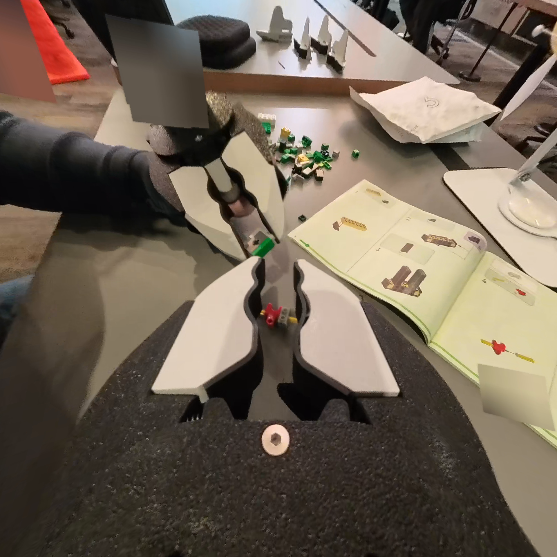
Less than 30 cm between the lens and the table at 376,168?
nope
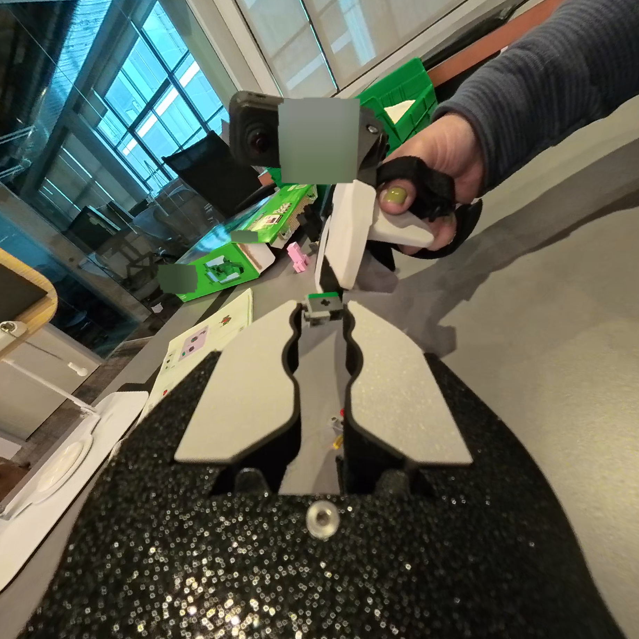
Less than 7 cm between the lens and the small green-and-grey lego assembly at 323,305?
nope
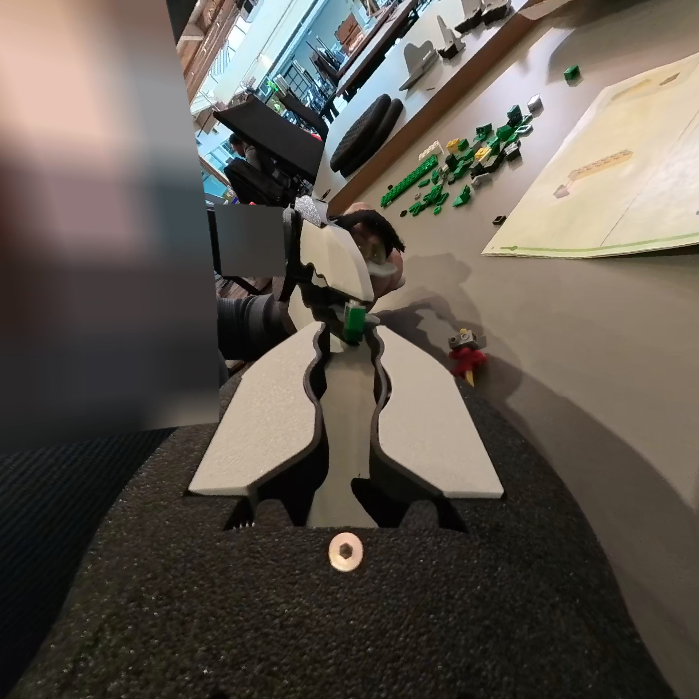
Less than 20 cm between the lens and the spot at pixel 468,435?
yep
